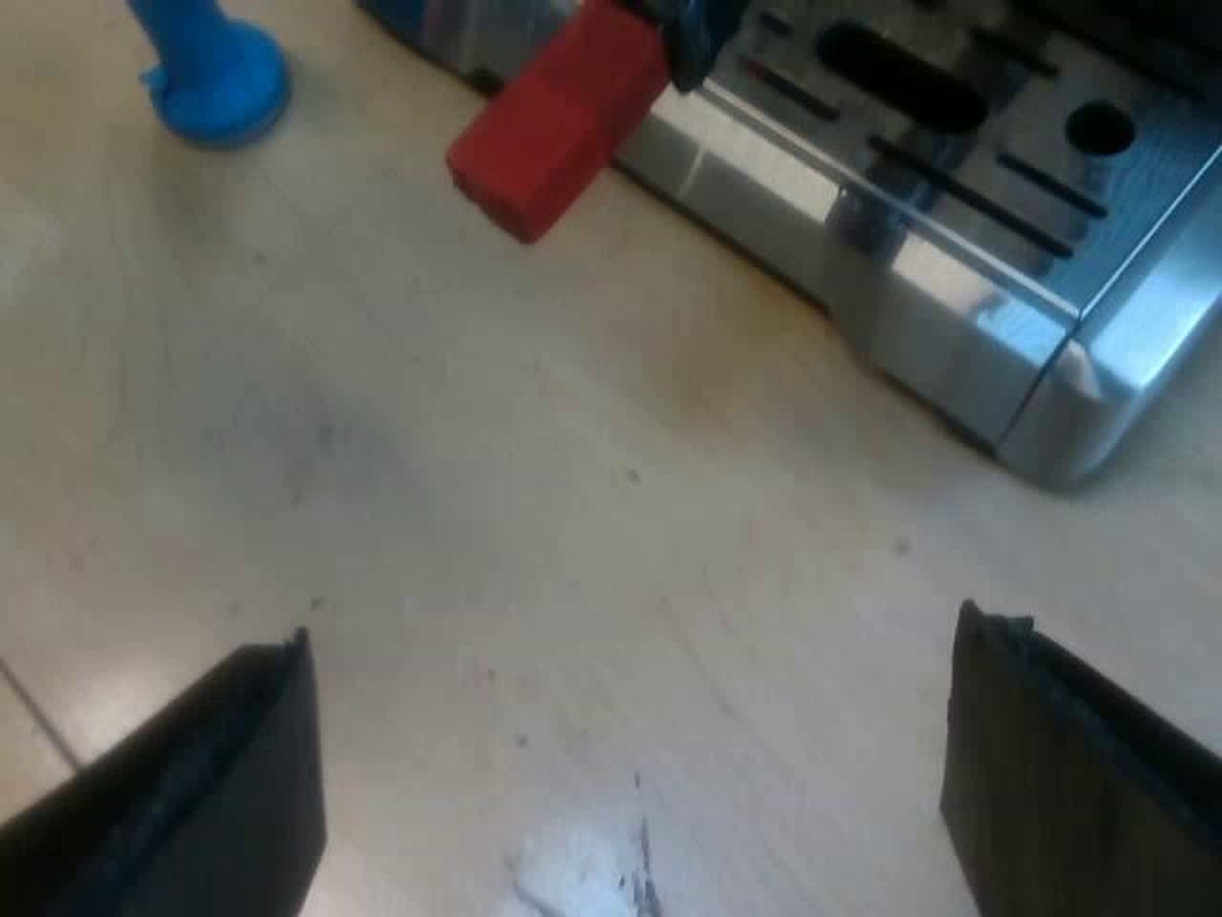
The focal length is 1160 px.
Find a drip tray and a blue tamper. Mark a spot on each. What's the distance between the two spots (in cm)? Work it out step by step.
Drip tray: pixel (993, 172), depth ≈ 33.5 cm
Blue tamper: pixel (207, 75), depth ≈ 41.8 cm
Offset in the image plane ≈ 26.0 cm
Depth offset = 41.8 - 33.5 = 8.3 cm
Straight-line distance = √(offset in the image plane² + depth offset²) = √(26.0² + 8.3²) = 27.3 cm
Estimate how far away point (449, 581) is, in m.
0.37
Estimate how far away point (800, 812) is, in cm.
32.9
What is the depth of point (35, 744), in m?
0.36
